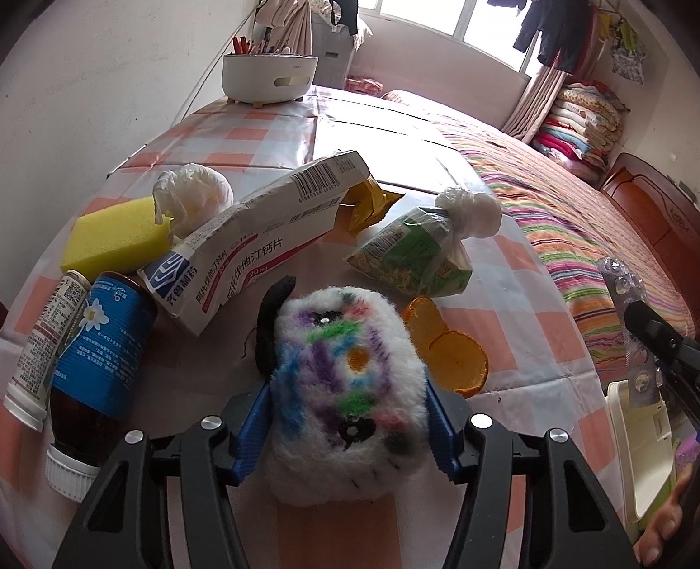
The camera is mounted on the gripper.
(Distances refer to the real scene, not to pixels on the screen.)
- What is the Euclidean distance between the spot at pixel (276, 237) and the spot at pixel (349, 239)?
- 0.079 m
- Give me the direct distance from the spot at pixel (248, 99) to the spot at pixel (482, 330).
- 0.578 m
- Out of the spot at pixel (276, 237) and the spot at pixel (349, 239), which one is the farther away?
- The spot at pixel (349, 239)
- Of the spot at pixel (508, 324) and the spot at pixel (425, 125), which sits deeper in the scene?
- The spot at pixel (425, 125)
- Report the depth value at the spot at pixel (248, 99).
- 0.451 m
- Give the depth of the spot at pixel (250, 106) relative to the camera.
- 0.466 m
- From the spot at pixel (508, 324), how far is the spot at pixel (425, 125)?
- 0.638 m
